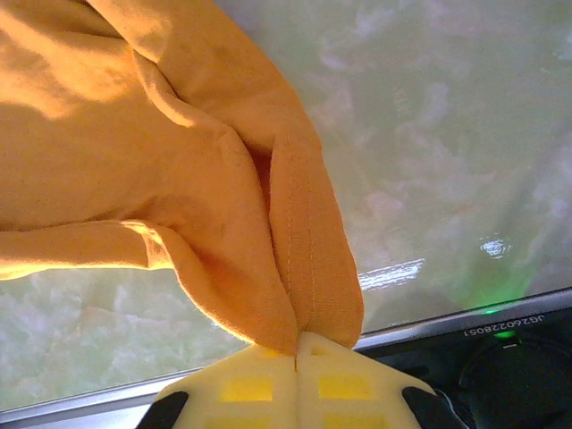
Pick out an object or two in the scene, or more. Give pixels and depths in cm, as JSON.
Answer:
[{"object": "orange cloth", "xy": [134, 133], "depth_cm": 23.1}]

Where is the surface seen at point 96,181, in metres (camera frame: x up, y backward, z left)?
(0.023, -0.243, 0.135)

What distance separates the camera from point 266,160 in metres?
0.19

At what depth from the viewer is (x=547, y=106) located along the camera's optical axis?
0.18 m

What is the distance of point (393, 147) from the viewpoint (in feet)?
0.66

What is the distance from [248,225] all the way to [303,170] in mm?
35

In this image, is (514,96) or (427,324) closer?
(514,96)

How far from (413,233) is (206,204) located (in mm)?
126

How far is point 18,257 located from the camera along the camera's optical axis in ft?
0.80

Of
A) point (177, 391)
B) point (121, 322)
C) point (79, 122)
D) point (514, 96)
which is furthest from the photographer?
point (121, 322)

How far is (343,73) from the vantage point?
20.1 centimetres

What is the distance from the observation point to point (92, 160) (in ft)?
0.79

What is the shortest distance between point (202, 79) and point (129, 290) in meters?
0.17

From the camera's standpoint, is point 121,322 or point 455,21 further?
point 121,322

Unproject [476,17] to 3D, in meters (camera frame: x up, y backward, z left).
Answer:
(0.102, -0.178, -0.098)

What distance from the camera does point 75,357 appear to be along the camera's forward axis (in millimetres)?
303

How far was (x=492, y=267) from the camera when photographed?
0.20m
